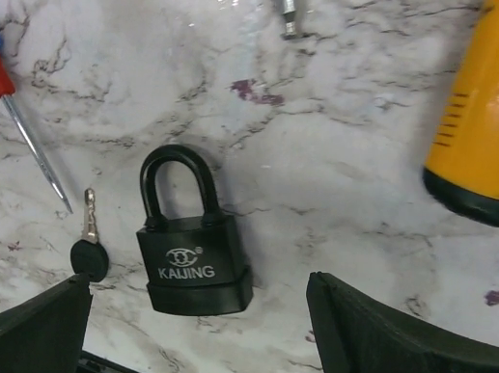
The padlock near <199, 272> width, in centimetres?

5.2 cm.

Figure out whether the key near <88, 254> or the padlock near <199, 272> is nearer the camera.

The padlock.

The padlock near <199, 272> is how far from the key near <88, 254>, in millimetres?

89 mm.

